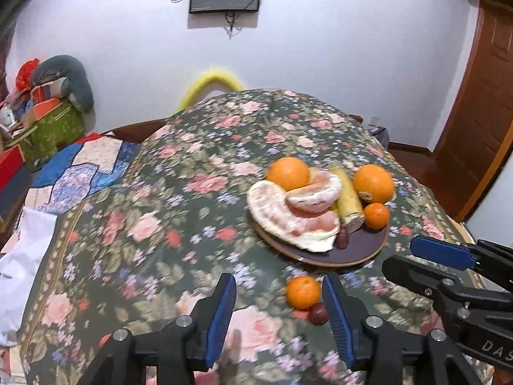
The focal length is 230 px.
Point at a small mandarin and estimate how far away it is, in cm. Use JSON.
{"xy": [377, 215], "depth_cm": 27.4}
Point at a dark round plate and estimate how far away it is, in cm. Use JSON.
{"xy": [357, 251], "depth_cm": 26.0}
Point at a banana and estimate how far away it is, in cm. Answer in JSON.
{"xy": [347, 202], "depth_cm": 28.5}
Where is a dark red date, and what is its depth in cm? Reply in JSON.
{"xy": [342, 238], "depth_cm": 26.6}
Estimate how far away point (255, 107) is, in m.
0.543
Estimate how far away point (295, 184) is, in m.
0.270
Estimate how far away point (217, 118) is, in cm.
52.3
